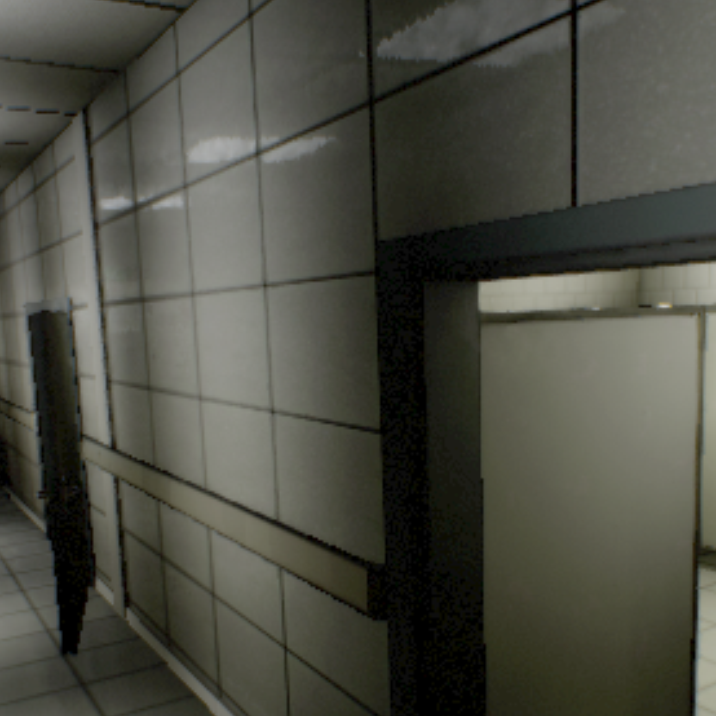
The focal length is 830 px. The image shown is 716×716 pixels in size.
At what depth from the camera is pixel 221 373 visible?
12.2 ft

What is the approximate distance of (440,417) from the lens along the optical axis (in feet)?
7.79

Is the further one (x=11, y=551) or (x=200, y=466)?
(x=11, y=551)

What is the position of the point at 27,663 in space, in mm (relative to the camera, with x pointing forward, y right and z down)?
(4809, -1978, 1836)

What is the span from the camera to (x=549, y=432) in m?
2.79

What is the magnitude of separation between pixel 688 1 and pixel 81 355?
5208 millimetres

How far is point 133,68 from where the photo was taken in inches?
176

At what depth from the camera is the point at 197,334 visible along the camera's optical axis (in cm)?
393

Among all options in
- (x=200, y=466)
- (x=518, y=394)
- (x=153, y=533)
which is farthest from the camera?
(x=153, y=533)

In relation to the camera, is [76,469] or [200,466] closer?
[200,466]

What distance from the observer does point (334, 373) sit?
281 centimetres

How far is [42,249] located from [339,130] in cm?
492

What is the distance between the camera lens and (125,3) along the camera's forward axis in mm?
3617

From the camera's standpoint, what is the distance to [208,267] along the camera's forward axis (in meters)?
3.75

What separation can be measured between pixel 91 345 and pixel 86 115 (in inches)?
56.8

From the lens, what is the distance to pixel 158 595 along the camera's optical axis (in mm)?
4826

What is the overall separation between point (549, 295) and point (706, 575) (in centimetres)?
273

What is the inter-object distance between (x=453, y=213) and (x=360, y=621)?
1.41 meters

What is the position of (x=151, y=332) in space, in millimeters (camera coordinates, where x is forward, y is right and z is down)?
(4550, -1123, -118)

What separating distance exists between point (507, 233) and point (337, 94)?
97cm

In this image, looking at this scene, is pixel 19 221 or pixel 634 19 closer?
pixel 634 19

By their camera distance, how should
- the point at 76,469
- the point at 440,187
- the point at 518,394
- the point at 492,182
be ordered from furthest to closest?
the point at 76,469
the point at 518,394
the point at 440,187
the point at 492,182

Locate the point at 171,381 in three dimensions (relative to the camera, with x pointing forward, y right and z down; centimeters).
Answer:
(431, -96, 14)
